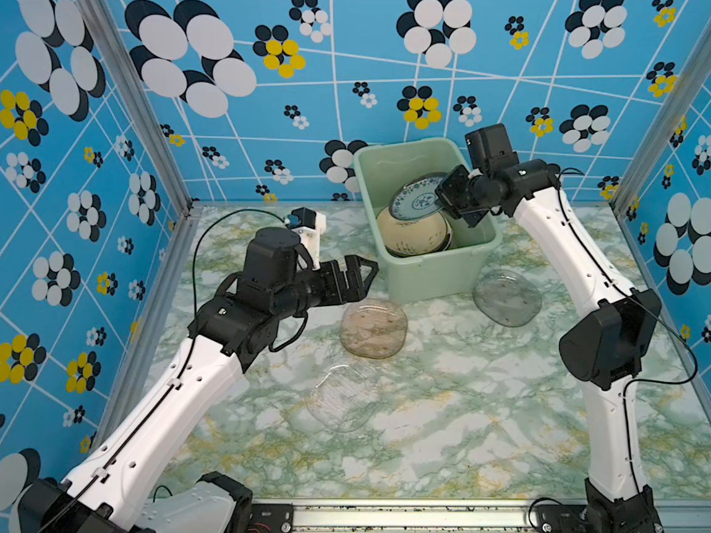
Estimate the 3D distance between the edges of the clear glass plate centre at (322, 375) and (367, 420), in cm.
12.4
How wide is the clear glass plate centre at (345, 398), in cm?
12.4
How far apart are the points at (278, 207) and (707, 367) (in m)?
1.053
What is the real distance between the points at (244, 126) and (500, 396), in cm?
83.1
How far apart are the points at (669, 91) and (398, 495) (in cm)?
100.5
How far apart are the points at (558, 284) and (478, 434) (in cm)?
41.2
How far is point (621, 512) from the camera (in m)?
0.639
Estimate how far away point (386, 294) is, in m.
1.033
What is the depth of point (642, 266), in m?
1.159
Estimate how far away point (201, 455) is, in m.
0.831
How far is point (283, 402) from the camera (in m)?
0.894
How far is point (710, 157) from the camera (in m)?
0.942
